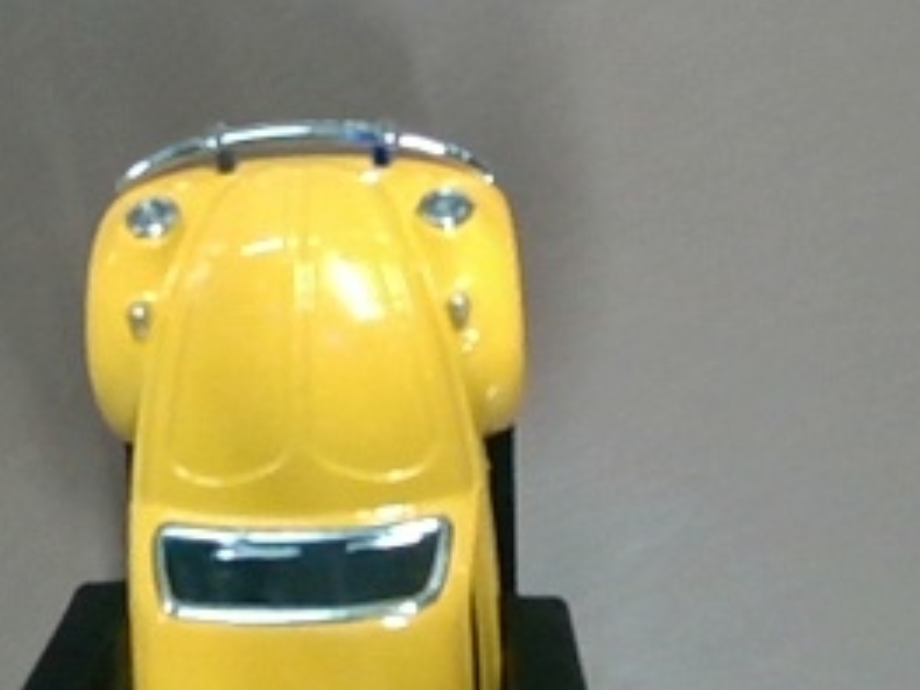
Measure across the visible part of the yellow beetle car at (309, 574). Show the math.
Physical span ≈ 3.8 cm
Edge pixels: (131, 574), (498, 574)
Apparent span = 498 - 131 = 367 px
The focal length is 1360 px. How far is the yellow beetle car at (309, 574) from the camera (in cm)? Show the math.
Distance from the camera = focal length × physical span / apparent span = 1360 × 3.8 / 367 = 14.1 cm
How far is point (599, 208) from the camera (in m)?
0.193
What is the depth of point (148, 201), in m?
0.149
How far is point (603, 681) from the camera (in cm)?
19.9
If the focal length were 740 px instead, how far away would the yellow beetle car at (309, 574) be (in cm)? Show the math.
Distance from the camera = focal length × physical span / apparent span = 740 × 3.8 / 367 = 7.7 cm
